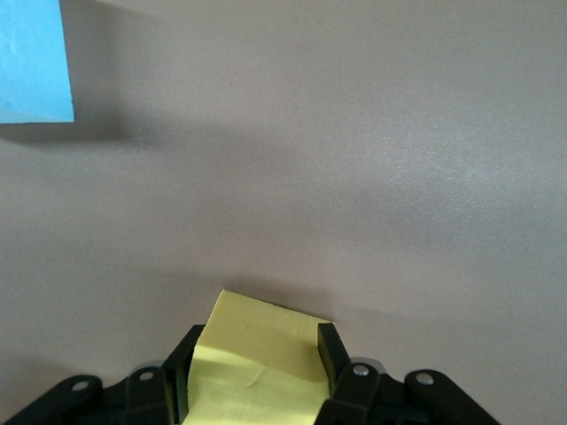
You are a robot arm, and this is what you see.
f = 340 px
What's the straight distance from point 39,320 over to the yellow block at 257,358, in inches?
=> The distance is about 5.3 in.
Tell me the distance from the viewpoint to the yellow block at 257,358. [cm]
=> 12.6 cm from the camera.
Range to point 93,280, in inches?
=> 7.1 in.
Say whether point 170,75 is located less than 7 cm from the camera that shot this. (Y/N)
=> N.
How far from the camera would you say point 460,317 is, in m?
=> It's 0.183 m away.
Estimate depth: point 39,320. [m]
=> 0.184 m or so.
